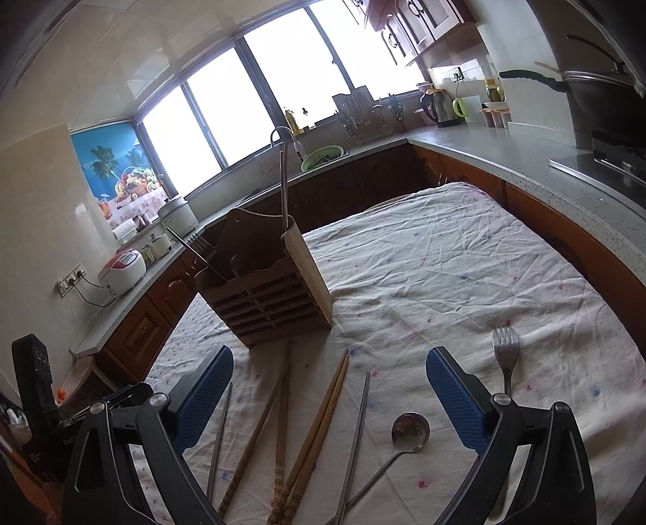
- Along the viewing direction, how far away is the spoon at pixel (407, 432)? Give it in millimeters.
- 165 millimeters.
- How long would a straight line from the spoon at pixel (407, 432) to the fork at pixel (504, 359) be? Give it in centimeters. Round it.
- 11 centimeters.
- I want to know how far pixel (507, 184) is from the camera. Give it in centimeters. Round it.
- 41 centimeters.
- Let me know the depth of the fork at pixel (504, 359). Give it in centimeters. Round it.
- 17 centimeters.
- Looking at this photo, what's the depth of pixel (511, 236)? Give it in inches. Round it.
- 12 inches.
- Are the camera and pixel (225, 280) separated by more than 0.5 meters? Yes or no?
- No.
